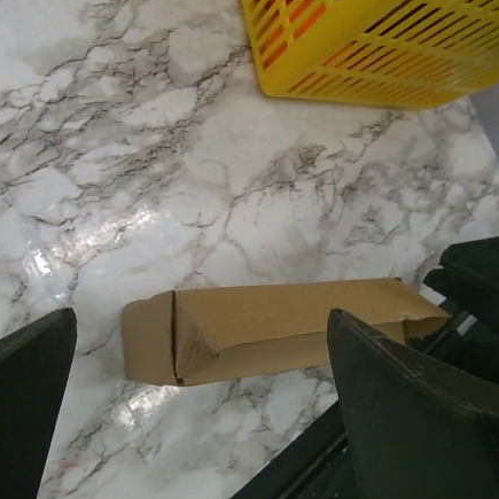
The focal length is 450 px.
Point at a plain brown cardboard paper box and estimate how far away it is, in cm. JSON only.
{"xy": [201, 335], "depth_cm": 21.6}
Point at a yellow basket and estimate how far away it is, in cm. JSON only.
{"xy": [397, 45], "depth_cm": 34.6}
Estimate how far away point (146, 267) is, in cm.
33.4
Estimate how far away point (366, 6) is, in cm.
29.2
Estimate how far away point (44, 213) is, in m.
0.306
